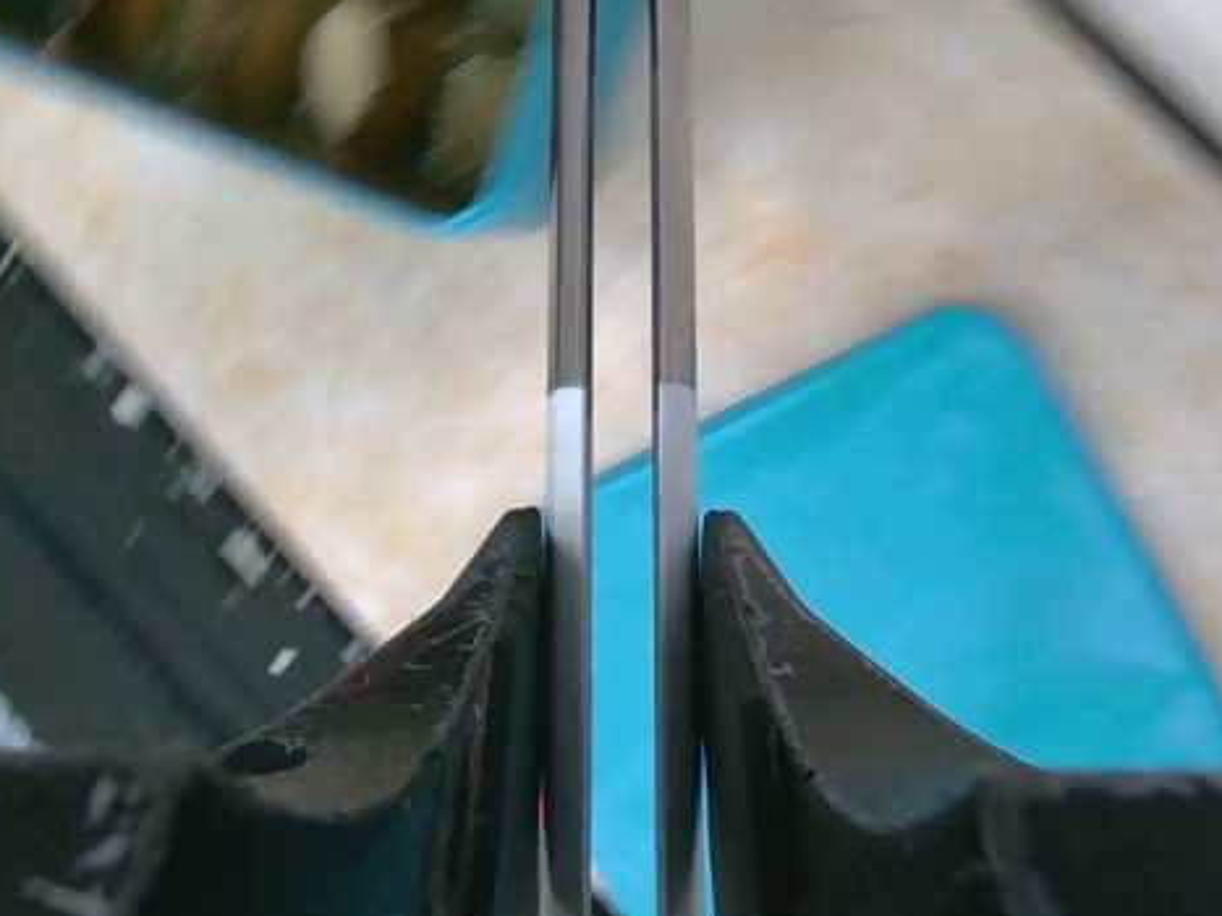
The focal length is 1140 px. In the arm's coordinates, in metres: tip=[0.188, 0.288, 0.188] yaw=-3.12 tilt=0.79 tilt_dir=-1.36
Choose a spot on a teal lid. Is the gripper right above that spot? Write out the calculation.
Teal lid: pixel (914, 527)
Going straight down, the gripper lands at: (758, 391)
Error right in the picture ≈ 0.044 m
Error up in the picture ≈ -0.036 m
Picture right, in the arm's axes = (cos(yaw), sin(yaw)) = (cos(-3.12), sin(-3.12)) = (-1.000, -0.022)
Picture up, in the arm's axes = (-sin(yaw), cos(yaw)) = (0.022, -1.000)
Move = error right × picture right + error up × picture up = 0.044 × (-1.000, -0.022) + (-0.036) × (0.022, -1.000) = (-0.045, 0.035) m
New position = tip + move = (0.188, 0.288) + (-0.045, 0.035) = (0.143, 0.323) m
Distance to move = √((-0.045)² + 0.035²) = 0.057 m
Lined up (within 0.02 m)? 0.057 ≥ 0.02, so no
